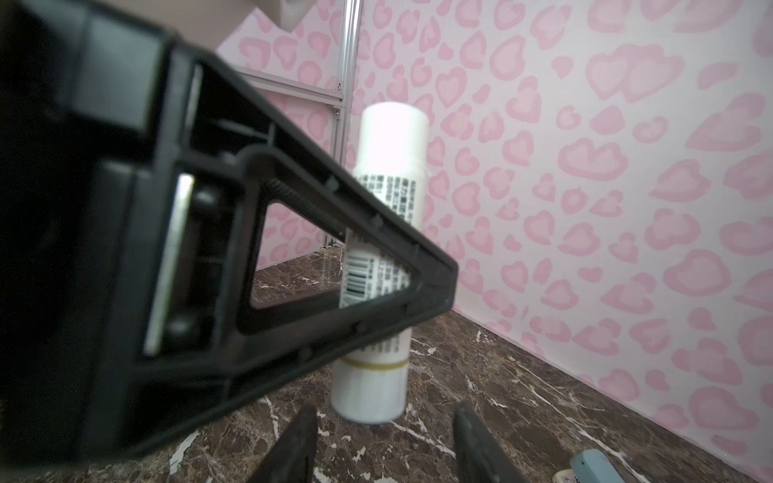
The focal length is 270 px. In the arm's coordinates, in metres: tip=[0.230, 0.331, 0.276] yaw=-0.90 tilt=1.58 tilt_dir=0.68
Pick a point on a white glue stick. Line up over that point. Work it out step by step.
White glue stick: at (385, 175)
Spot straight below the gripper: (381, 397)
Gap right in the picture ≈ -0.009 m
Gap up in the picture ≈ 0.019 m
Picture right, in the arm's axes = (cos(yaw), sin(yaw)) = (cos(-0.90), sin(-0.90)) = (0.622, -0.783)
Picture up, in the arm's axes = (-sin(yaw), cos(yaw)) = (0.783, 0.622)
Move = gap right × picture right + gap up × picture up = -0.009 × (0.622, -0.783) + 0.019 × (0.783, 0.622) = (0.009, 0.019) m
New position = tip + move = (0.230, 0.331) + (0.009, 0.019) = (0.239, 0.350) m
Distance to move = √(0.009² + 0.019²) = 0.021 m
Lined up to begin with (within 0.02 m)? 0.021 ≥ 0.02, so no
